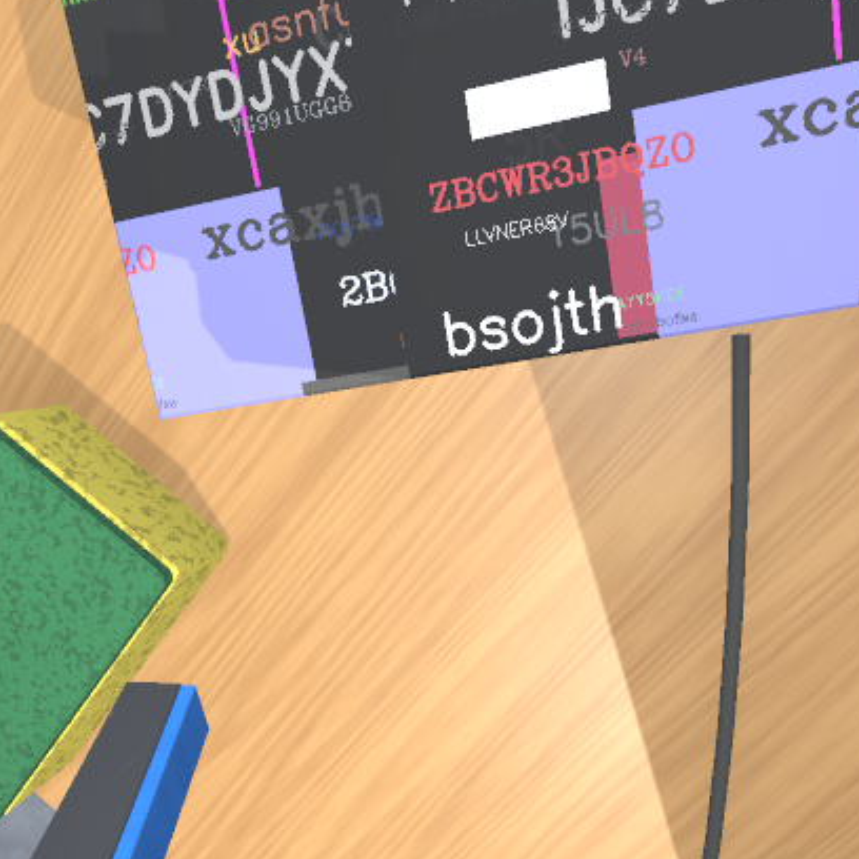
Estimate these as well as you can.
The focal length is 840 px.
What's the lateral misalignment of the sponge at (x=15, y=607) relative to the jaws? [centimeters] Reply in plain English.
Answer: Relative to the jaws, the side-to-side position of the sponge at (x=15, y=607) is 13.8 centimeters to the left.
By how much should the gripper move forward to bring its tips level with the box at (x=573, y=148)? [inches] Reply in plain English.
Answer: Ignoring sideways offset, the box at (x=573, y=148) is ahead of the fingertips along the gripper's axis by 4.3 inches.
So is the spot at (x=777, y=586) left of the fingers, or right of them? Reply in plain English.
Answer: The spot at (x=777, y=586) lies to the gripper's right.
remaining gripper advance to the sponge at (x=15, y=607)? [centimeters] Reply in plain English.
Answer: Measured along the approach axis, the fingertips are short of the sponge at (x=15, y=607) by 8.7 centimeters.
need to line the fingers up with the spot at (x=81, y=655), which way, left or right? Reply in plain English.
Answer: The lateral correction needed for the spot at (x=81, y=655) is to the left.
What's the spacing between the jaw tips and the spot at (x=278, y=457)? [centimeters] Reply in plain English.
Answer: From the end effector fingertips to the spot at (x=278, y=457) it is 15.8 centimeters.
